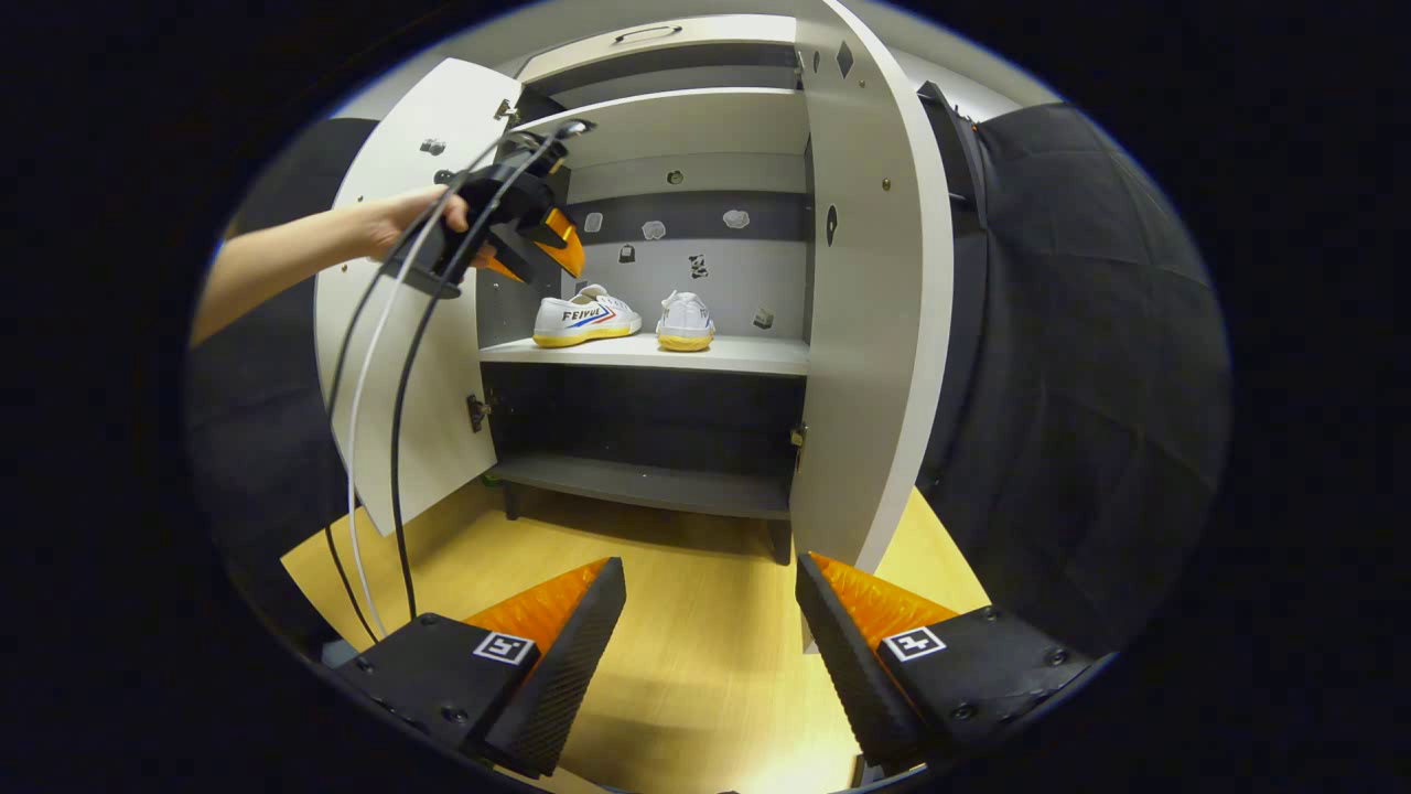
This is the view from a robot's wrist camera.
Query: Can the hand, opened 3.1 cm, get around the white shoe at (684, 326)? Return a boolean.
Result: false
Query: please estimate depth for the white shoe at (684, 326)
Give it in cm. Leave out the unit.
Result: 39.6
